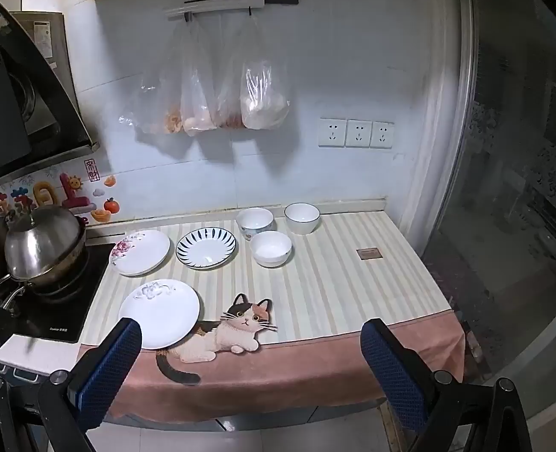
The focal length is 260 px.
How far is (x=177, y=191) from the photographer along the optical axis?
0.79 meters

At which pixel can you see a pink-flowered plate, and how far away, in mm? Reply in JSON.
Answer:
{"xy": [140, 251], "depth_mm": 743}

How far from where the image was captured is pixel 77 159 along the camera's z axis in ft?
2.11

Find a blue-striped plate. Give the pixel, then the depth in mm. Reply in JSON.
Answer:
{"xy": [206, 249], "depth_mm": 762}

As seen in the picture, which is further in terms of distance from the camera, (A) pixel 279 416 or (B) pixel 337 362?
(A) pixel 279 416

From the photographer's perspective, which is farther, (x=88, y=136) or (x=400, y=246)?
(x=400, y=246)

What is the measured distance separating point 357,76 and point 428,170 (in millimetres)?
349

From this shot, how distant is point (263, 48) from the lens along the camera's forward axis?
538 millimetres

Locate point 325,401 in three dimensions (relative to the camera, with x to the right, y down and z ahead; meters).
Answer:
(0.122, 0.404, 0.512)

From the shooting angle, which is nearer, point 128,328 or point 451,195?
point 128,328

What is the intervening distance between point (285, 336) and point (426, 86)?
81.5 centimetres

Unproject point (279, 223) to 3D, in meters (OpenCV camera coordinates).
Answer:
(0.006, -0.007, 0.864)

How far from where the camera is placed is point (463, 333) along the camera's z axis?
51.6 centimetres

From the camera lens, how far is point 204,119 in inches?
22.34

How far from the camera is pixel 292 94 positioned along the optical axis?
26.34 inches

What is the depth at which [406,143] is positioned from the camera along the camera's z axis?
2.636 feet

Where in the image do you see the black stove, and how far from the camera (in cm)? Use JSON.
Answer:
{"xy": [52, 308], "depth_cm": 52.2}

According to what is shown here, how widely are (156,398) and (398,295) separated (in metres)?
0.64

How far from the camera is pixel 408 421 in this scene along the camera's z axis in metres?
0.06

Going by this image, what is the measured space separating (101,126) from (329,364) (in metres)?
0.86

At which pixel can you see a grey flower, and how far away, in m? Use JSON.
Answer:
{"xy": [154, 290], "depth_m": 0.602}
